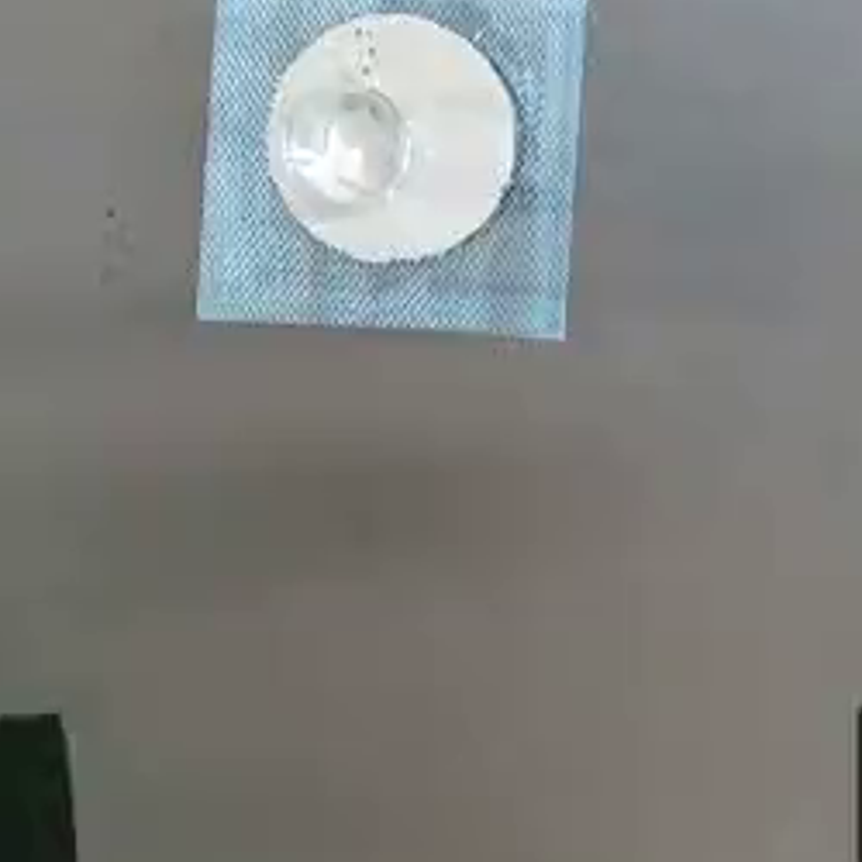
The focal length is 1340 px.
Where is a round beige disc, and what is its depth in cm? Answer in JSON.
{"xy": [394, 115], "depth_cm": 44.6}
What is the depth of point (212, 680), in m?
0.600
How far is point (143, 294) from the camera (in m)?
0.585
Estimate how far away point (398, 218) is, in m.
0.446
